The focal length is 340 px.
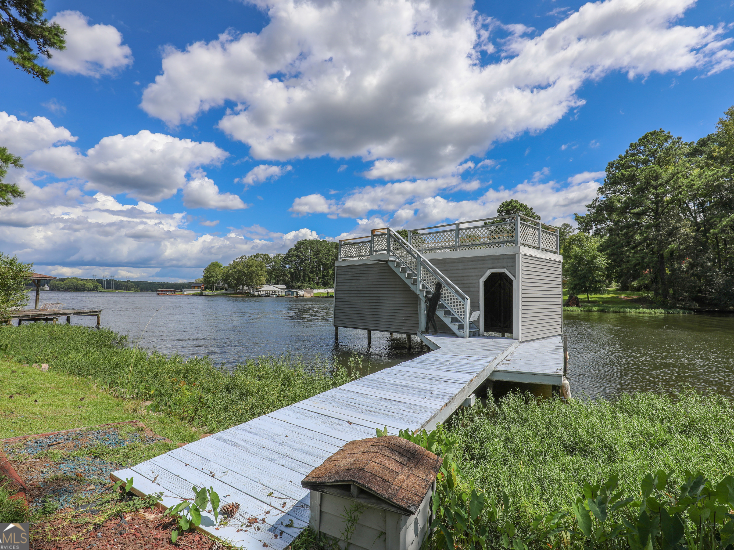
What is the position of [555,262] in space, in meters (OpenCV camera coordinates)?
(6.88, -0.45, 12.76)

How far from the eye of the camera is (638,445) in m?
4.90

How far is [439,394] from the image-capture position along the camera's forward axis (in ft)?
17.9

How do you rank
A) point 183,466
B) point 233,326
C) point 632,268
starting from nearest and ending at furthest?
point 183,466, point 233,326, point 632,268

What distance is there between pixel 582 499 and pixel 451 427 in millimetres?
3596

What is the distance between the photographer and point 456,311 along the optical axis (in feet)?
36.5

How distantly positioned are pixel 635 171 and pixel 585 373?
34.8m

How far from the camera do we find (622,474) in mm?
3781

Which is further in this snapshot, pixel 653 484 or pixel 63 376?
pixel 63 376

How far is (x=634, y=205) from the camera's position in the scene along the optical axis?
35.9 m

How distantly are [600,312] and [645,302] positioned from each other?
23.6 ft

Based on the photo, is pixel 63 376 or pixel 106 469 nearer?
pixel 106 469

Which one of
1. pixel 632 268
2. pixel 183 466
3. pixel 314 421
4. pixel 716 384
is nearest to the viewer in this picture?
pixel 183 466

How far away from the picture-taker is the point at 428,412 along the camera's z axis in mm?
4696

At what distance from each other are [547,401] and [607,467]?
3.39m

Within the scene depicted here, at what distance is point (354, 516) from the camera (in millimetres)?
2154

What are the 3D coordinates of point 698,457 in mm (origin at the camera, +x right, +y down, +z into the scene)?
(4104, 2272, 4368)

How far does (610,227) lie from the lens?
134 feet

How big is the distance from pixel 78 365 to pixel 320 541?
31.8 ft

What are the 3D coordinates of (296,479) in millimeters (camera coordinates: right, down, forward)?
(-648, 1865, 3116)

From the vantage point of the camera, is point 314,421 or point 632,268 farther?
point 632,268

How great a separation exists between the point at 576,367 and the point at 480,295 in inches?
195

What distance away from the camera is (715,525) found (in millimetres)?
2095
